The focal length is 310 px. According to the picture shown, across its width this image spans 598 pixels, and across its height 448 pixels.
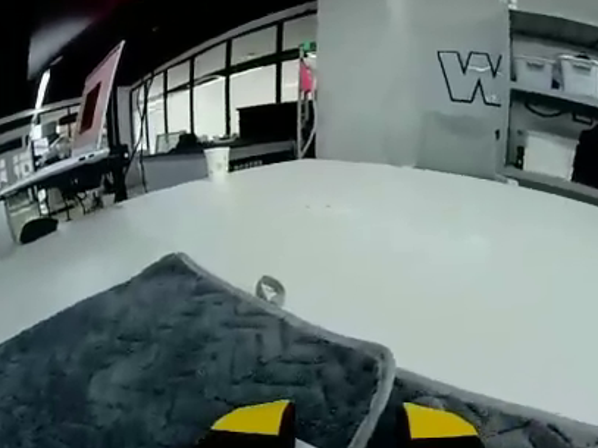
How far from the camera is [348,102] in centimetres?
256.5

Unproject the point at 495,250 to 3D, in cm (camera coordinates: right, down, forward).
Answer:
(22.4, 2.5, 30.2)

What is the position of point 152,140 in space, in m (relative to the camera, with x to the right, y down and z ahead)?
(-3.021, -1.773, 5.693)

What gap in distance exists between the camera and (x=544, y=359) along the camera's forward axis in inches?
5.31

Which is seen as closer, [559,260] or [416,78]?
[559,260]

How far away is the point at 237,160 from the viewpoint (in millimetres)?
2423

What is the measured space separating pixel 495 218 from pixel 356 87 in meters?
2.39

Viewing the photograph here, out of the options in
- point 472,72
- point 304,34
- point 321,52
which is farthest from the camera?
point 304,34

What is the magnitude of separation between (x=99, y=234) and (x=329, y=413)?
480 mm

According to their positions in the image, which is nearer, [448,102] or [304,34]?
[448,102]

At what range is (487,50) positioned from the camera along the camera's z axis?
6.183 ft

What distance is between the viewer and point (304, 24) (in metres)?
3.33

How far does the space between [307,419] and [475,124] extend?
1939 mm

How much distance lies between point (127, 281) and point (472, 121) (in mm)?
1926

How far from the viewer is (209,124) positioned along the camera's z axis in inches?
189.40

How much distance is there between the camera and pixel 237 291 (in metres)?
0.22

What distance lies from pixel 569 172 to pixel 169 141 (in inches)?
150.46

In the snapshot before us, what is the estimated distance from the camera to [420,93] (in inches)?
91.94

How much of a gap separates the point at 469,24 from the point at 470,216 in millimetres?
2481

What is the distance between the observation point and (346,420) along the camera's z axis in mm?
111

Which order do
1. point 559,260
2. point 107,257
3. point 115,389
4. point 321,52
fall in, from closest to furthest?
1. point 115,389
2. point 559,260
3. point 107,257
4. point 321,52

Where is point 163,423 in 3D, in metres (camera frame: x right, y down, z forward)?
(-0.066, 0.087, 0.110)

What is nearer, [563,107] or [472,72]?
[563,107]
